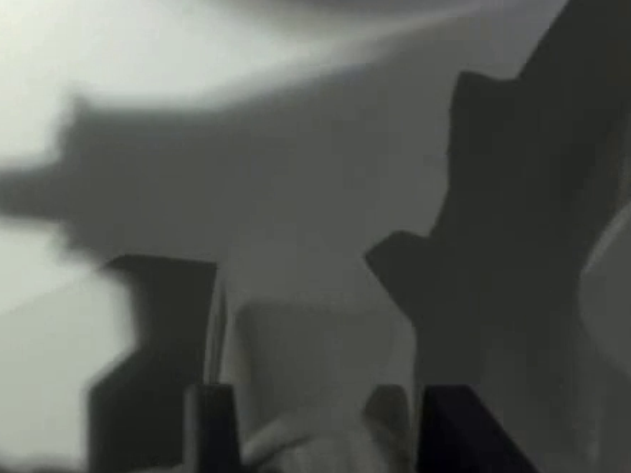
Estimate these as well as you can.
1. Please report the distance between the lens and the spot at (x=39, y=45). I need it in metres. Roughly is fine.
0.27
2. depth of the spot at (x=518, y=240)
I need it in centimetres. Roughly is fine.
31
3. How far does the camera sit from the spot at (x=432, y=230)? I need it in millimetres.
305
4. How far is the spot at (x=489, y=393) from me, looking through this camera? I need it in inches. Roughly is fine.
13
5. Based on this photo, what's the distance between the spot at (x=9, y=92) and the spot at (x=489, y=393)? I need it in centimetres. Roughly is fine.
16
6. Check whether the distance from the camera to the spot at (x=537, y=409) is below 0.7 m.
yes
